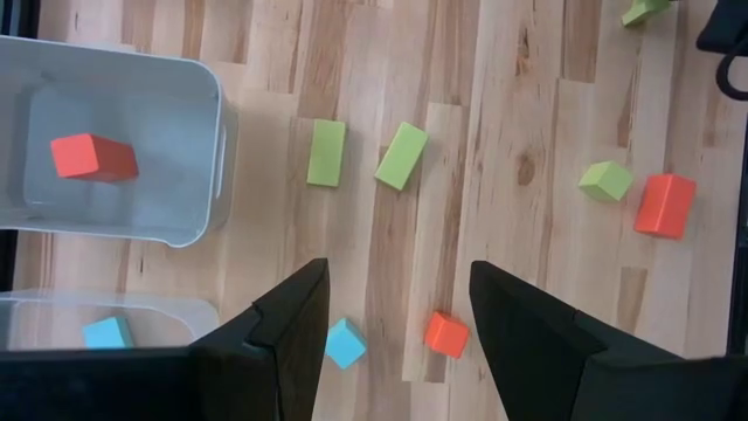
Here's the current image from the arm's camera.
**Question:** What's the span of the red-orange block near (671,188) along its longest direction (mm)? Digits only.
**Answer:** 62

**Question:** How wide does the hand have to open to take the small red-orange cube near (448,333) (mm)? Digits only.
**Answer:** 37

